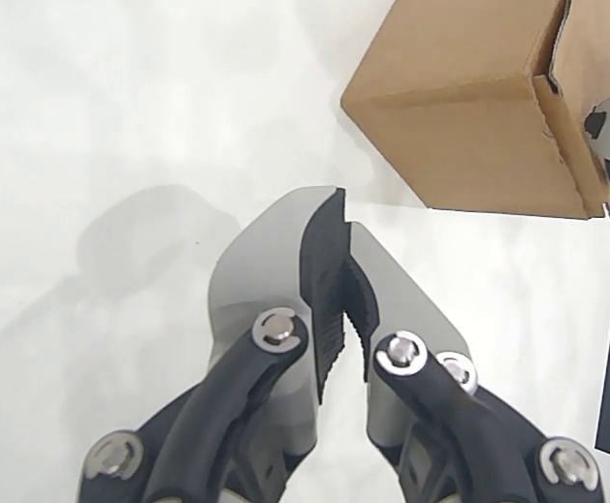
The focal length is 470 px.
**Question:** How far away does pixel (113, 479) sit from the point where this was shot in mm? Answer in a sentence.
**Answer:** Along the camera's viewing axis, pixel (113, 479) is 72 mm out.

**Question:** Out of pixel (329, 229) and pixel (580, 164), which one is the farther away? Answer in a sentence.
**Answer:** Between pixel (329, 229) and pixel (580, 164), the greater distance from the camera belongs to pixel (580, 164).

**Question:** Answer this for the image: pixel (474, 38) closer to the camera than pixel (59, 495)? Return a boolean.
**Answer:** False

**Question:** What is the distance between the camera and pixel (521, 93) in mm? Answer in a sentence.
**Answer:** Pixel (521, 93) has a depth from the camera of 136 mm.

